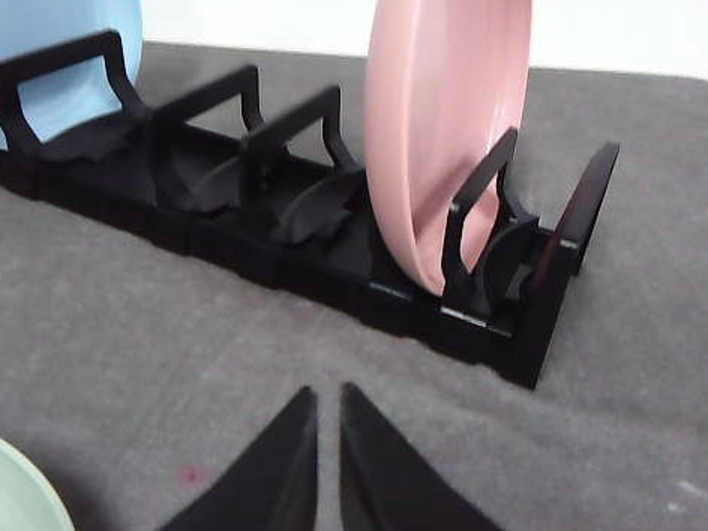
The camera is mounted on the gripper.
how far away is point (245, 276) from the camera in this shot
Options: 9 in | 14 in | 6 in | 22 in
14 in
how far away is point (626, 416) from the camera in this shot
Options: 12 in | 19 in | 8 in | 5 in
12 in
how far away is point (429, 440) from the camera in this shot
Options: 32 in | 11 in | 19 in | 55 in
11 in
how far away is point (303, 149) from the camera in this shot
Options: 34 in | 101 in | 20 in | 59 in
20 in
